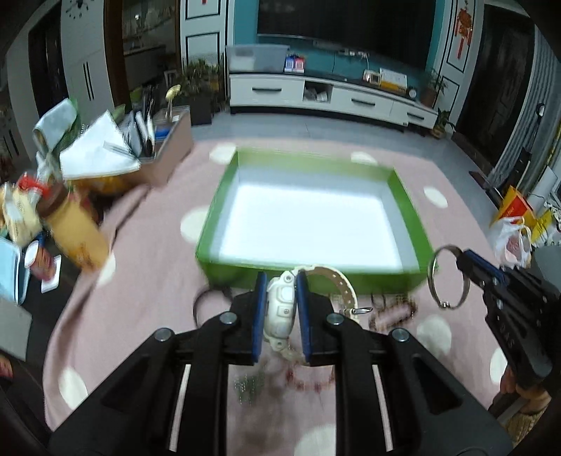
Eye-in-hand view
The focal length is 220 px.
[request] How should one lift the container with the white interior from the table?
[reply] Hold opposite sides and keep it level.
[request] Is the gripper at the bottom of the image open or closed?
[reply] The gripper appears to be closed, or nearly so.
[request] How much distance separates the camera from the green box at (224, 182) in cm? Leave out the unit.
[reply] 28.9
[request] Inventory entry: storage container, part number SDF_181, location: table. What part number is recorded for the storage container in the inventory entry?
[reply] SDF_181
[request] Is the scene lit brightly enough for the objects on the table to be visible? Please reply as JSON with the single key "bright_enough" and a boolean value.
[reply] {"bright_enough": true}
